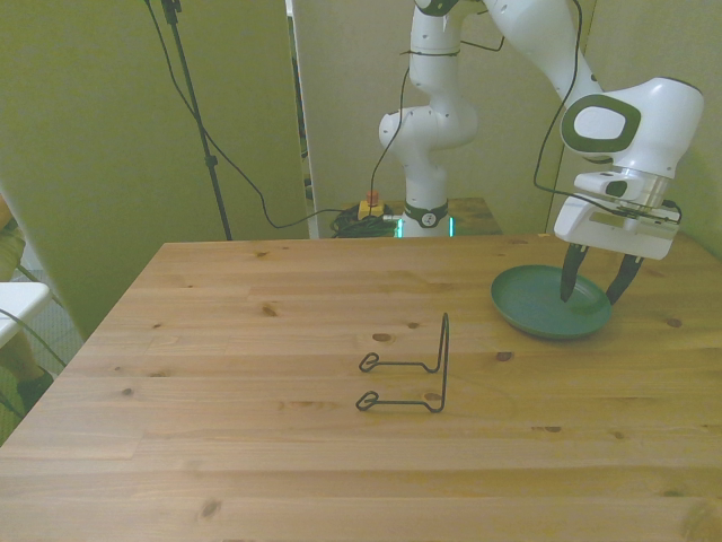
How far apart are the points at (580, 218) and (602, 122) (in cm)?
14.2
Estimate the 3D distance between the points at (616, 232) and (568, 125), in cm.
18.1
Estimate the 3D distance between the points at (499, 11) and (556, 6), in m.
0.088
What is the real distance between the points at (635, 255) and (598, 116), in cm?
23.1
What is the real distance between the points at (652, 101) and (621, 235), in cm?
19.5
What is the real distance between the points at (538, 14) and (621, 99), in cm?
19.1
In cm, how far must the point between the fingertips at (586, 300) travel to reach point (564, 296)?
4.9
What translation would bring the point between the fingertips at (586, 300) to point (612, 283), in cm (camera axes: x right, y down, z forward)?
4.5, -2.8, 0.3
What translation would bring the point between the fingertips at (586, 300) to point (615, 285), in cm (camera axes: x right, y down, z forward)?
4.7, -2.7, -0.5
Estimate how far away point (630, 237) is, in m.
0.686
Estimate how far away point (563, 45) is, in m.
0.742
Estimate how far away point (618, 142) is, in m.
0.639
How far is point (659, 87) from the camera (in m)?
0.615
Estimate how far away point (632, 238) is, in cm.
68.8
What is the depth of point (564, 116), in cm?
68.8
